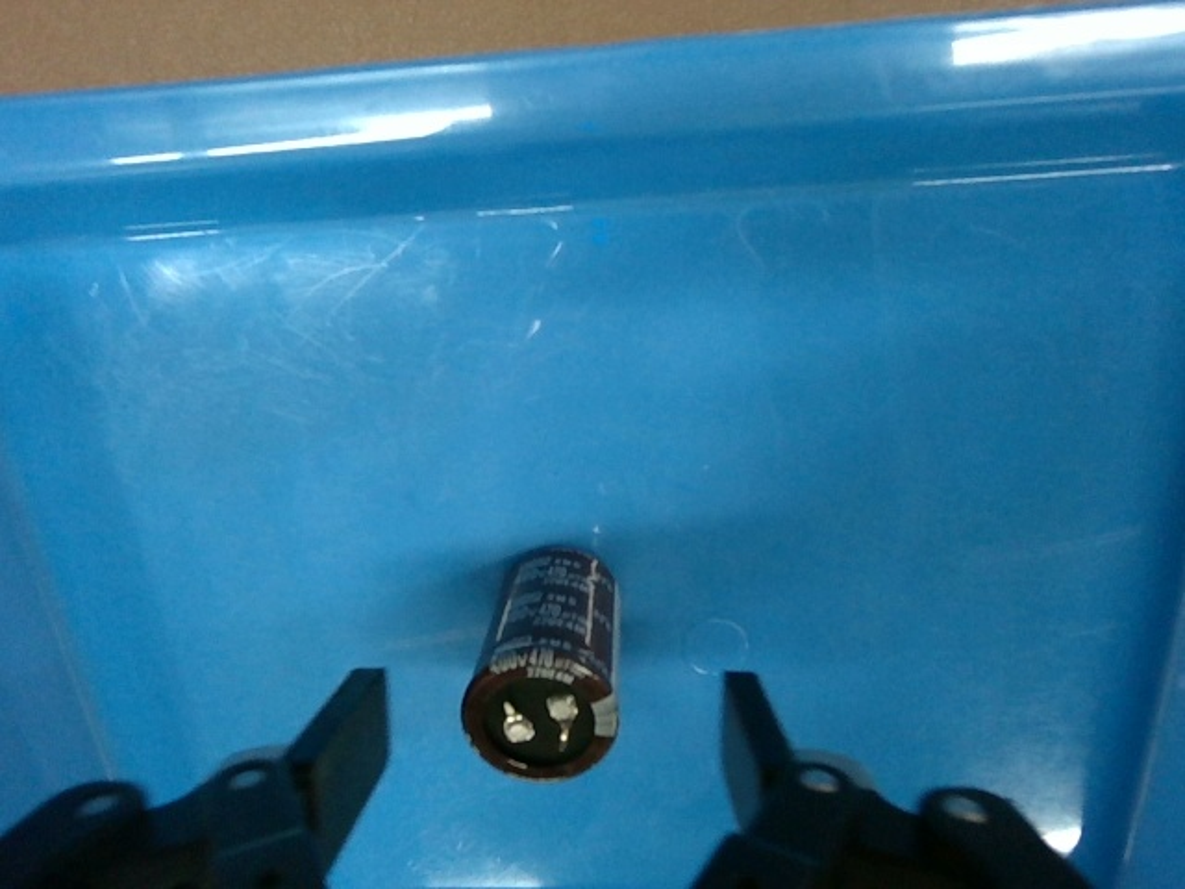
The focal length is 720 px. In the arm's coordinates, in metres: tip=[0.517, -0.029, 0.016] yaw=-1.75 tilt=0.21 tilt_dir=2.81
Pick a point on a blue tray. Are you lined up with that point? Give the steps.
Blue tray: pixel (797, 323)
Spot straight below the gripper: (561, 667)
Gap right in the image ~ 0.054 m
Gap up in the image ~ 0.088 m
Image right, in the arm's axes = (cos(yaw), sin(yaw)) = (cos(-1.75), sin(-1.75)) = (-0.178, -0.984)
Image up, in the arm's axes = (-sin(yaw), cos(yaw)) = (0.984, -0.178)
Move = gap right * image right + gap up * image up = 0.054 * (-0.178, -0.984) + 0.088 * (0.984, -0.178) = (0.077, -0.069) m
Target = tip + move = (0.517, -0.029) + (0.077, -0.069) = (0.594, -0.098) m
Distance to move = sqrt(0.077**2 + (-0.069)**2) = 0.103 m
Lined up (within 0.02 m)? 0.103 >= 0.02, so no
